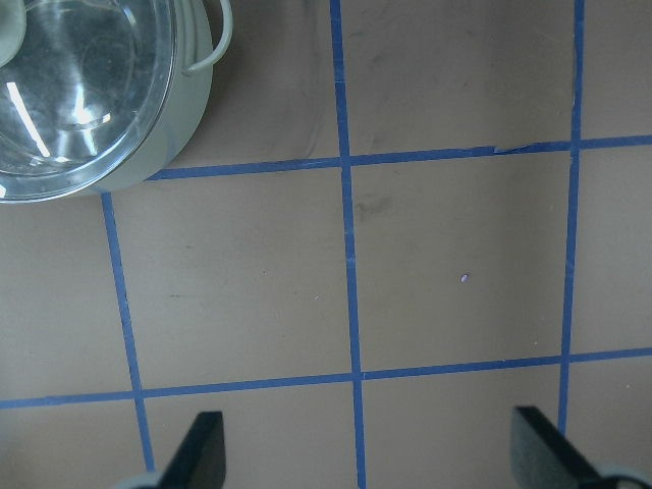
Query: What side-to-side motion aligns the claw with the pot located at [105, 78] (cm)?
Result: 19 cm left
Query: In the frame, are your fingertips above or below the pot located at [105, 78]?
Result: below
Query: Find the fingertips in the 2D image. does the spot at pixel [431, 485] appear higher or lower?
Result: lower
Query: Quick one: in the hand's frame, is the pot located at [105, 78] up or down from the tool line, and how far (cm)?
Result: 17 cm up
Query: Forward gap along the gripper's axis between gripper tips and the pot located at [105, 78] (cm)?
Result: about 22 cm
